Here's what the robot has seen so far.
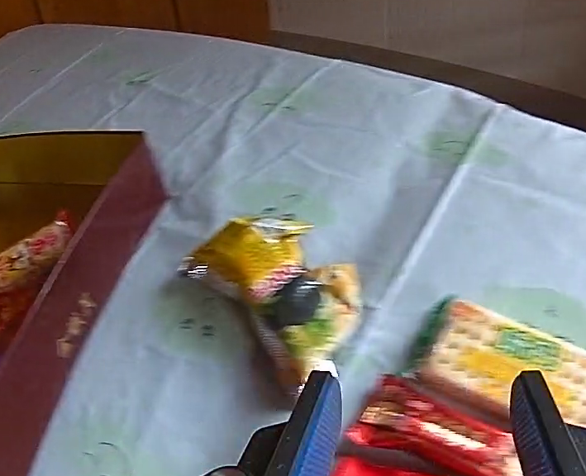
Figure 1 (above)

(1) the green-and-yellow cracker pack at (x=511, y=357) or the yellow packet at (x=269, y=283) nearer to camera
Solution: the green-and-yellow cracker pack
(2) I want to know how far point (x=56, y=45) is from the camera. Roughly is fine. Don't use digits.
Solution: twenty-six inches
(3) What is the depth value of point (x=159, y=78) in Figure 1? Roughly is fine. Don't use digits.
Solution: twenty inches
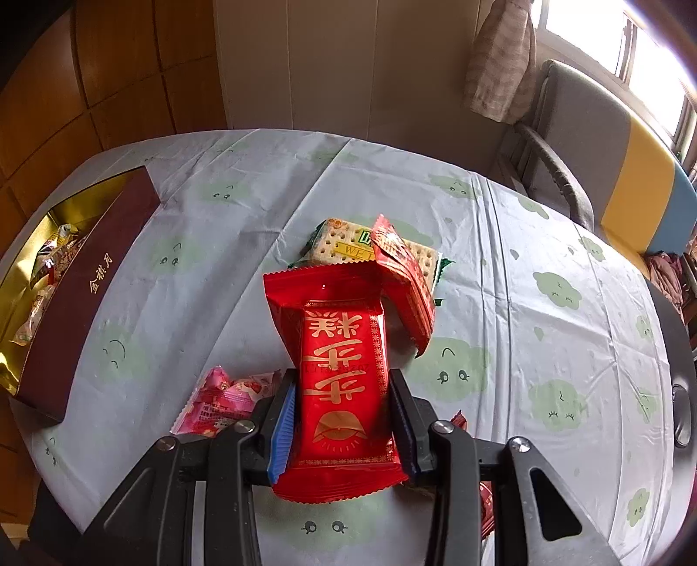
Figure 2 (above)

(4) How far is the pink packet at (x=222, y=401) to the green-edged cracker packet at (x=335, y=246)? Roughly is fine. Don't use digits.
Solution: five inches
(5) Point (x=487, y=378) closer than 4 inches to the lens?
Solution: no
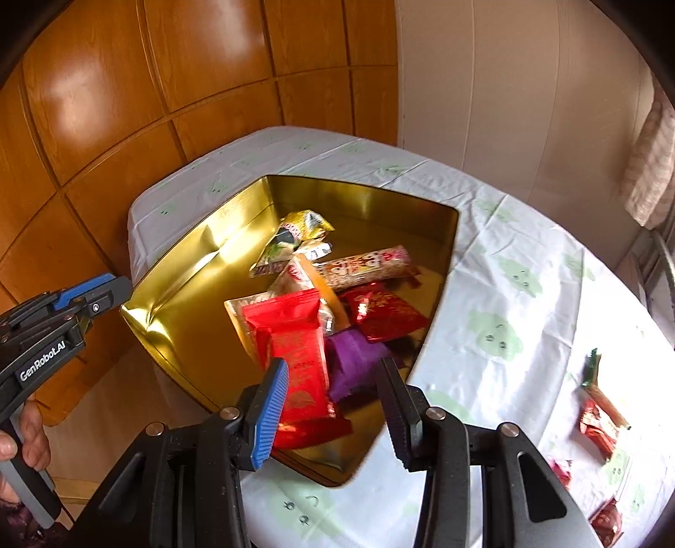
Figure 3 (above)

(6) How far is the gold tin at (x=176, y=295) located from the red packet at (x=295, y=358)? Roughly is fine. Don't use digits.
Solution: eight inches
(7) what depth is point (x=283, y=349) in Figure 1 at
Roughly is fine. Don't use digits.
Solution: ten inches
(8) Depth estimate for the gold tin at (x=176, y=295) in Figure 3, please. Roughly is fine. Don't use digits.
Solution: eleven inches
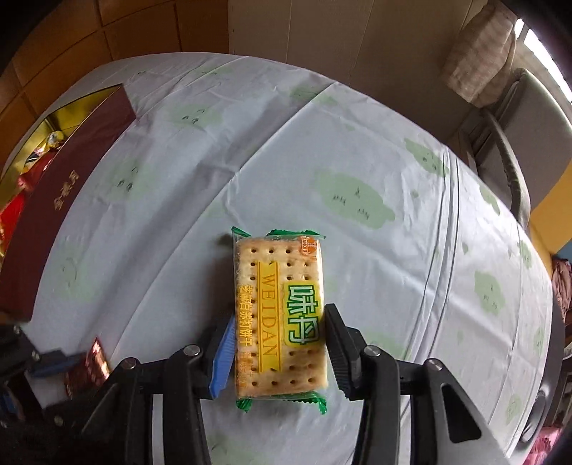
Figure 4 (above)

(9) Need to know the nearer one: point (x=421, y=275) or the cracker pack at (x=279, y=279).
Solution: the cracker pack at (x=279, y=279)
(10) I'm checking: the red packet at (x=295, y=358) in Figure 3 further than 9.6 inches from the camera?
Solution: no
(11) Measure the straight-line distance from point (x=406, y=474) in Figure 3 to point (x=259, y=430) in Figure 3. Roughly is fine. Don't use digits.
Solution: six inches
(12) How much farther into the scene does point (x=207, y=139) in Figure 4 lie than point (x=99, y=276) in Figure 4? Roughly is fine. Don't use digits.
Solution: two inches
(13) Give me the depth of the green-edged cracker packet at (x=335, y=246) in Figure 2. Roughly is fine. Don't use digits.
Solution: seven inches
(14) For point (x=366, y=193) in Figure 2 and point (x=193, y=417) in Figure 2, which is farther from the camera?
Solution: point (x=366, y=193) in Figure 2
